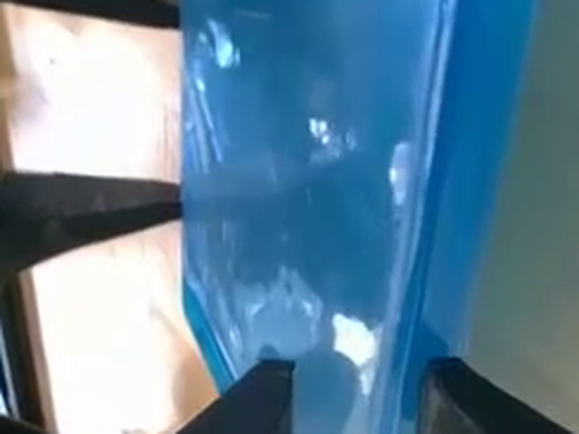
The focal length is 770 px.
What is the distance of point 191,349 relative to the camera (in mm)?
317

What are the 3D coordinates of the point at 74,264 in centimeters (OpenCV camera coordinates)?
(-12.5, 2.8, 44.2)

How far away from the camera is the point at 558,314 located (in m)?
0.145

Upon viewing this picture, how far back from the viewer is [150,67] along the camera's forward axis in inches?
11.62

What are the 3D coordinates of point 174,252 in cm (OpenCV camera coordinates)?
(-4.6, 1.5, 30.6)

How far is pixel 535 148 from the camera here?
0.141 metres

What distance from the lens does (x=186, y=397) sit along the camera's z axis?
13.34 inches

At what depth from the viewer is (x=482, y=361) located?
0.166m

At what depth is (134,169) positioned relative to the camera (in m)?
0.338

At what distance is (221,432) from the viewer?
8.0cm

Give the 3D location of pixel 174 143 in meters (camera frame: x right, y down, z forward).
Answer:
(-0.044, -0.027, 0.292)

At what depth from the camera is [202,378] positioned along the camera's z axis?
31.5 centimetres

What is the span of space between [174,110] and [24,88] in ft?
0.751
